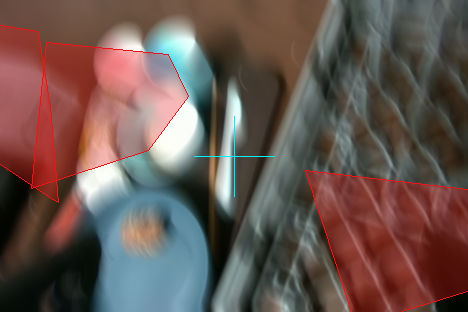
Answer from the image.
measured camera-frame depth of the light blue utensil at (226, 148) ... 16.2 inches.
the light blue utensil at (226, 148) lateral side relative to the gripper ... Left.
